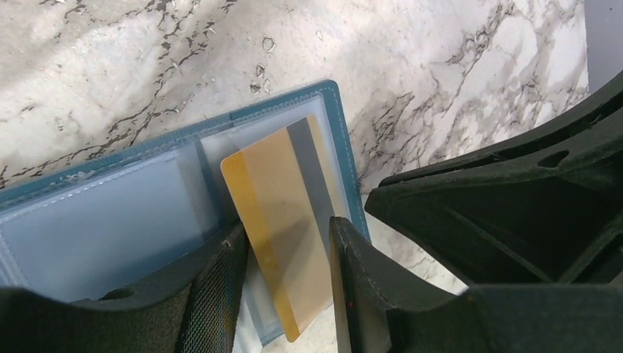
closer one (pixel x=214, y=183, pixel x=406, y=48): pixel x=214, y=183
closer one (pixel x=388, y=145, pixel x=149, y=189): pixel x=149, y=189
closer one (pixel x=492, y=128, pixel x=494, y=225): pixel x=494, y=225
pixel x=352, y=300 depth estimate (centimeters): 8.8
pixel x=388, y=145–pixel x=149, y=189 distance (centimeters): 13.3
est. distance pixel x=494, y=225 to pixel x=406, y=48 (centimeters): 11.2
